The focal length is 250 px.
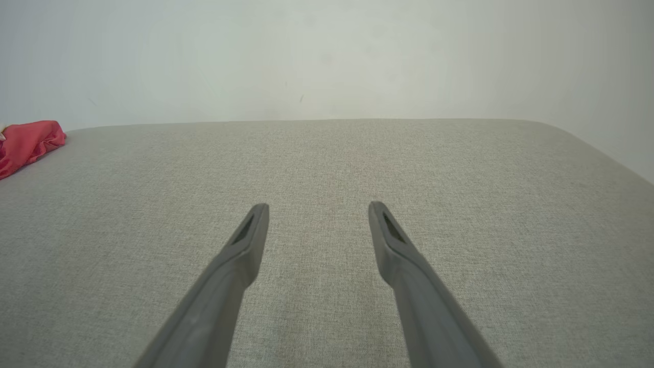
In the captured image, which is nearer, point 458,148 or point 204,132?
point 458,148

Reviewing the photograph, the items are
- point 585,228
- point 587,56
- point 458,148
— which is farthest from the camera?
point 587,56

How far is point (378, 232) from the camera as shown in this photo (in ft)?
0.308

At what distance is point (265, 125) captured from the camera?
16.79 inches

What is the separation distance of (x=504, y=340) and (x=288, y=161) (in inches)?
10.27

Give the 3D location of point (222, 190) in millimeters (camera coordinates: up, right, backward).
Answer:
(13, -113, -263)

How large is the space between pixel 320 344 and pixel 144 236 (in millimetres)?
183

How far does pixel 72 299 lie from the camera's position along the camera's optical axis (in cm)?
18.2

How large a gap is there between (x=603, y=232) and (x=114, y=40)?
0.935 meters

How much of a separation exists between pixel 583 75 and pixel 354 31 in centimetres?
50.9

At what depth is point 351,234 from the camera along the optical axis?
21.1 centimetres

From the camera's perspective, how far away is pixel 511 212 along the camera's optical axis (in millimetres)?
224

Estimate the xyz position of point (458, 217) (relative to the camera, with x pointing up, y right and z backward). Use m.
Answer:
(-0.013, 0.117, -0.222)

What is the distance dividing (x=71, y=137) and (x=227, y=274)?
615mm

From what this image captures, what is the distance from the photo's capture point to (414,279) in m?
0.072

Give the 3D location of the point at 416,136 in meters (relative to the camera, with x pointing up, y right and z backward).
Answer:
(0.096, 0.128, -0.360)

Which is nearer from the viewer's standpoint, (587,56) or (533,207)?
(533,207)

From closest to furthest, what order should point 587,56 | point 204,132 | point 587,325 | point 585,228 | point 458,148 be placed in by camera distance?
point 587,325, point 585,228, point 458,148, point 204,132, point 587,56

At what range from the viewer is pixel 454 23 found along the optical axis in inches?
19.34

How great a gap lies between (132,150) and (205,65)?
33.4 centimetres

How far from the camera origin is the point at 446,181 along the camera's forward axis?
0.262 metres

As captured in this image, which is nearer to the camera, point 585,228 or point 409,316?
point 409,316

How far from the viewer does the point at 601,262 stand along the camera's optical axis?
7.14 inches
